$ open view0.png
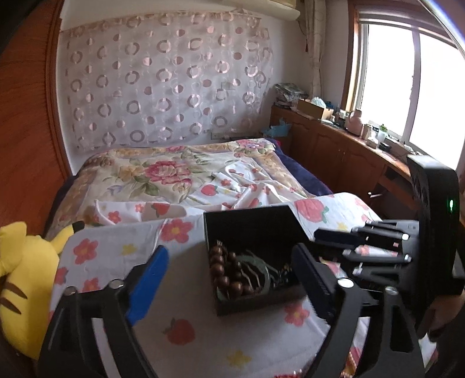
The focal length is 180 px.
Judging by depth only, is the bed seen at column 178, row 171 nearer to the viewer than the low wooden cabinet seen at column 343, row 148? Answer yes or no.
Yes
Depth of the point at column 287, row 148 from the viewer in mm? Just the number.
1887
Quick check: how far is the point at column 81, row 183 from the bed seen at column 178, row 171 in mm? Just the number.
571
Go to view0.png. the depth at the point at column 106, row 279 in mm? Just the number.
188
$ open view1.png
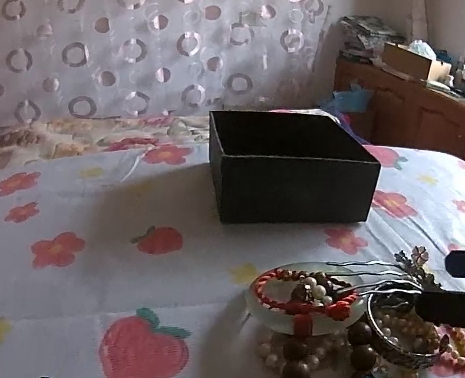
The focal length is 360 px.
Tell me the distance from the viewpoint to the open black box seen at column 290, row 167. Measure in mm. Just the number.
265
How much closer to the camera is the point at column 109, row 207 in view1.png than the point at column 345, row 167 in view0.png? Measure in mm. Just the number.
991
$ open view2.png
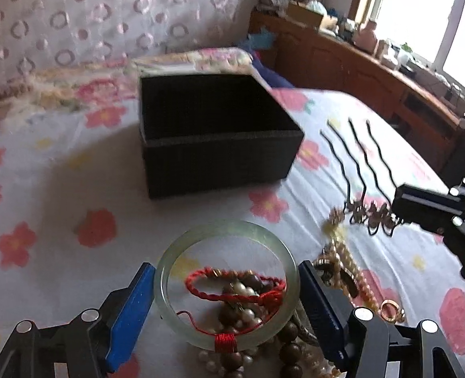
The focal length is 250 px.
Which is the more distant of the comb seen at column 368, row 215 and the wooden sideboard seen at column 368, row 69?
wooden sideboard
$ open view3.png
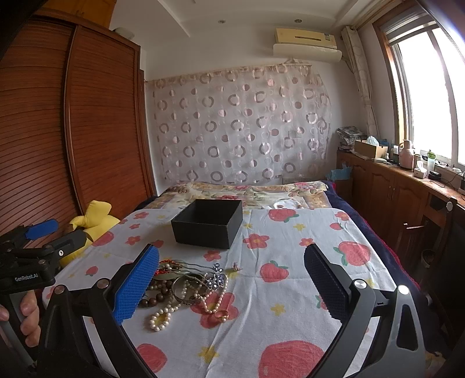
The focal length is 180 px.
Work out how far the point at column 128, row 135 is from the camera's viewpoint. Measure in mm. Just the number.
1141
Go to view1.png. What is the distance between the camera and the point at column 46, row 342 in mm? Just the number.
171
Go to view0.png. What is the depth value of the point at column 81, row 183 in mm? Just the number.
734
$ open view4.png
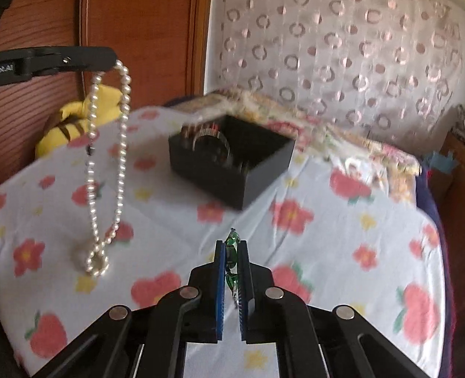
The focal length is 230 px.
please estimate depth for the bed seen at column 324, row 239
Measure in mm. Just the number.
249
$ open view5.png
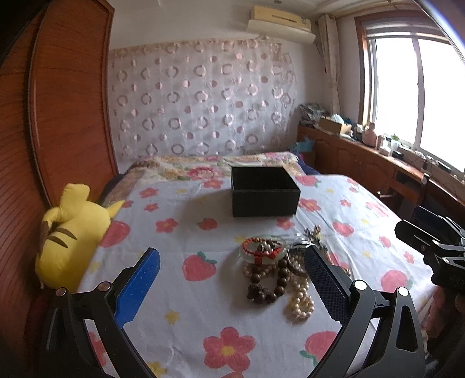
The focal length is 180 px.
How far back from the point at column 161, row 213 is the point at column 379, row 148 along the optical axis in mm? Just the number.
752
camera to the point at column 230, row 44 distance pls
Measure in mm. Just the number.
1532
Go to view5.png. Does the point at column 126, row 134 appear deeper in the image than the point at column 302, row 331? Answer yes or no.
Yes
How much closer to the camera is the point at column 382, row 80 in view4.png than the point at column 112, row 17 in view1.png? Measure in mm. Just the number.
343
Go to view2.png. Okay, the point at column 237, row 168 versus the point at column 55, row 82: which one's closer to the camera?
point at column 237, row 168
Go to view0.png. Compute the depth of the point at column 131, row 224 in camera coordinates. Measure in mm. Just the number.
282
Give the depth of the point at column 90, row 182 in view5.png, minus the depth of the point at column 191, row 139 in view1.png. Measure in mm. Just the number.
-439
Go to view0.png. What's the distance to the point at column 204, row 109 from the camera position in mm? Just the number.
1841
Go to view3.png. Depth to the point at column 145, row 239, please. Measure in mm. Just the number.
404
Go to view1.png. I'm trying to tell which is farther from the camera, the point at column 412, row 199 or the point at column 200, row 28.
point at column 200, row 28
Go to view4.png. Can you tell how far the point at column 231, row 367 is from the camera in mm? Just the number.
138
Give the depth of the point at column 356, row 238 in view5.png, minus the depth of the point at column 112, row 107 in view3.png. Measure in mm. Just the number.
-634
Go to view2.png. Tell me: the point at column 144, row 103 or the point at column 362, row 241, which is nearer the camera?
point at column 362, row 241
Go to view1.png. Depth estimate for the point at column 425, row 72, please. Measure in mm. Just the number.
1611
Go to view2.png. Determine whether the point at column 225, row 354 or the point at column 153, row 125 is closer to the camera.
point at column 225, row 354
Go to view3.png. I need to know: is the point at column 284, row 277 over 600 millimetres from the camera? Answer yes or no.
No
